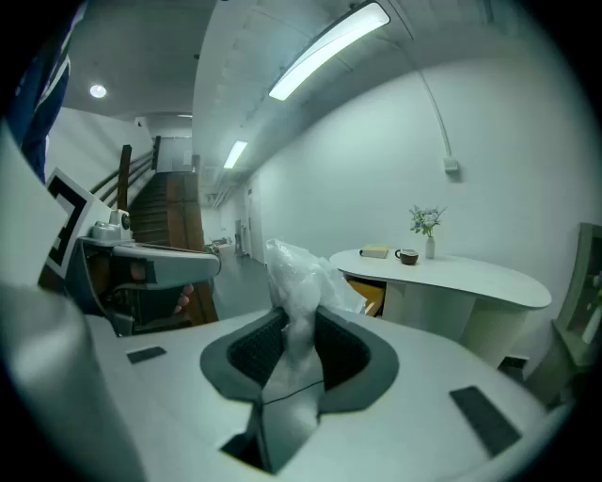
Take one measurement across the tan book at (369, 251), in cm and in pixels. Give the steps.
True size ≈ 16.8 cm
Edges: (359, 251), (387, 251)
Size in the image = 387 - 359 = 28 px
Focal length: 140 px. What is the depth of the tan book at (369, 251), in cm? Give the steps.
Depth = focal length × true size / size in the image = 140 × 16.8 / 28 = 84.0 cm
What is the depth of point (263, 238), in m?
2.90
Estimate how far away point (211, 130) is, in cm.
169.6
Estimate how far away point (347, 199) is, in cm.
127.2
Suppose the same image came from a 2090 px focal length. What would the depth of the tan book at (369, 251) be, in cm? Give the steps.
Depth = focal length × true size / size in the image = 2090 × 16.8 / 28 = 1254.0 cm
